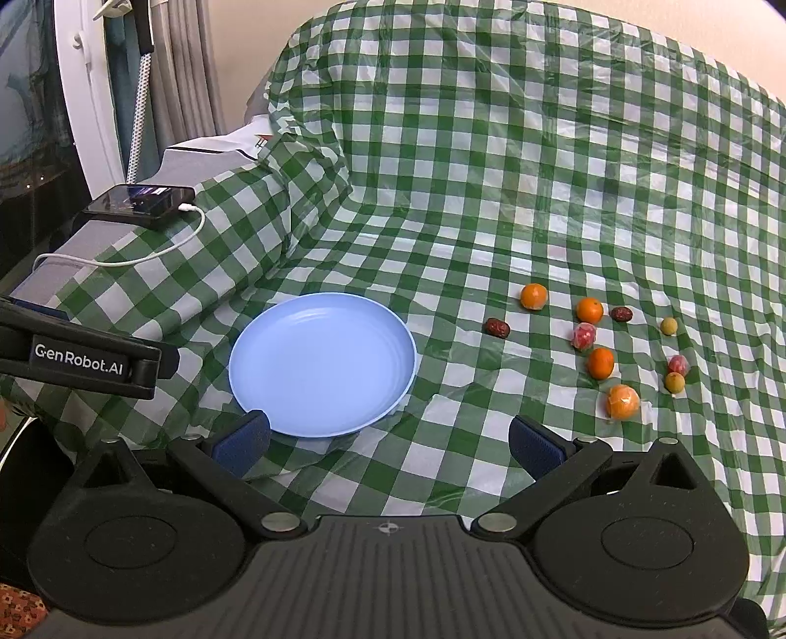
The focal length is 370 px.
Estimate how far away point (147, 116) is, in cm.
59.8
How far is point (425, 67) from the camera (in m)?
0.523
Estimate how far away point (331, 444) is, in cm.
32.6
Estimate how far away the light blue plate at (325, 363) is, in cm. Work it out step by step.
Real size ≈ 19.7 cm
Edge pixels: (229, 364), (415, 364)
Apparent size = 415 - 229 = 186 px
Distance from the camera = focal length * real size / apparent size = 370 * 19.7 / 186 = 39.2 cm
